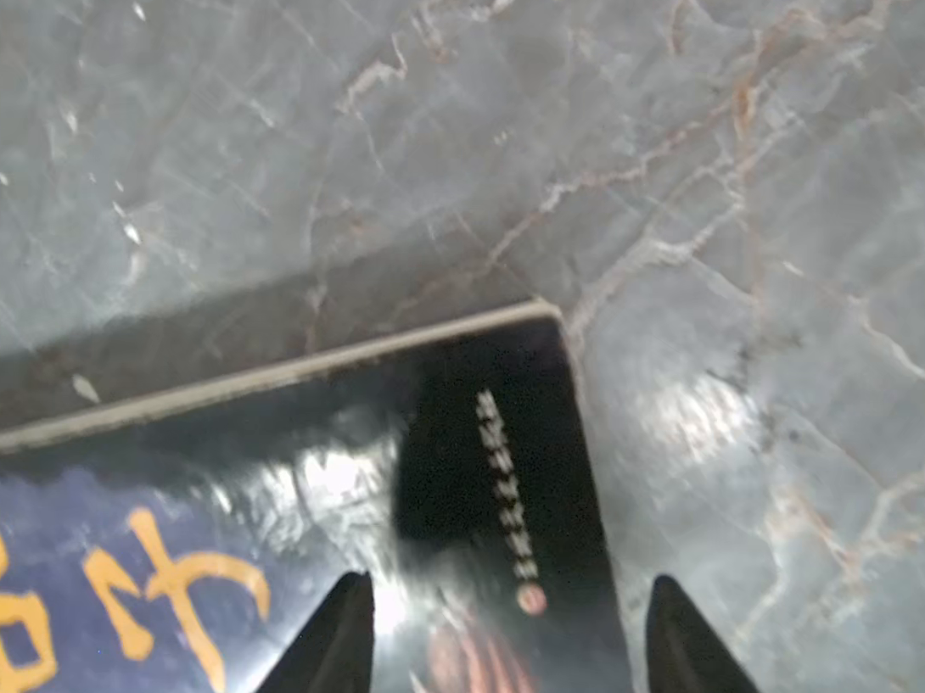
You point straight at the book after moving 10 centimetres to the left and 2 centimetres down.
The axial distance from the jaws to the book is 1 centimetre.
